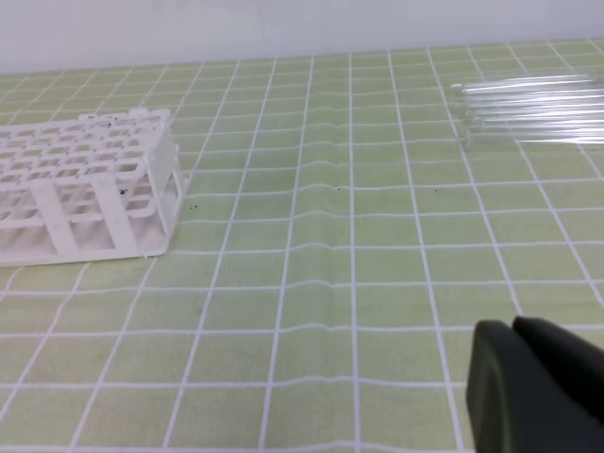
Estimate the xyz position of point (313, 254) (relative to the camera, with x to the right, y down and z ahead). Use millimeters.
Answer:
(15, 8, 396)

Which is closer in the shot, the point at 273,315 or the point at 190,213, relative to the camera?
the point at 273,315

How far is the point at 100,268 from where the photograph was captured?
40.6 cm

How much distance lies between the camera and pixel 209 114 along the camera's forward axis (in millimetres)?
608

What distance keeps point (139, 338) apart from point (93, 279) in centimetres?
7.4

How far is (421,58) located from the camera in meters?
0.687

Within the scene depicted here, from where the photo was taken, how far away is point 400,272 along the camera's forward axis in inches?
14.67

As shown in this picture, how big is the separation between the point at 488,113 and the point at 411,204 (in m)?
0.177

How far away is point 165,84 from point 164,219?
1.101ft

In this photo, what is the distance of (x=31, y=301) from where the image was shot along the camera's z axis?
15.13 inches

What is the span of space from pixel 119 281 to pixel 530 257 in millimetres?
273

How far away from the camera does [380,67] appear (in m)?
0.674

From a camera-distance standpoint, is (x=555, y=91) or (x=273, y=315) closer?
(x=273, y=315)

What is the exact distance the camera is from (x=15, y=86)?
2.372 feet

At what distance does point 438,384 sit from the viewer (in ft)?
0.977

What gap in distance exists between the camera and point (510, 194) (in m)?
0.434

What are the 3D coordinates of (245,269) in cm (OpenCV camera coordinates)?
(-3.1, 1.8, 39.0)

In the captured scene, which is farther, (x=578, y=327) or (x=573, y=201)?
(x=573, y=201)

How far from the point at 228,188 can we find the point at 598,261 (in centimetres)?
27.8

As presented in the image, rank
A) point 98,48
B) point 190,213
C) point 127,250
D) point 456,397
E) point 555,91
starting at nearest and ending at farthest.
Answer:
point 456,397
point 127,250
point 190,213
point 555,91
point 98,48

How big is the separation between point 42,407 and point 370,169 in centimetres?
30.3

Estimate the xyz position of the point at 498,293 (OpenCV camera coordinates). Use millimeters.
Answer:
(125, 31, 349)

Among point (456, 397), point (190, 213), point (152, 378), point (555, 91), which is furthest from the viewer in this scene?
point (555, 91)
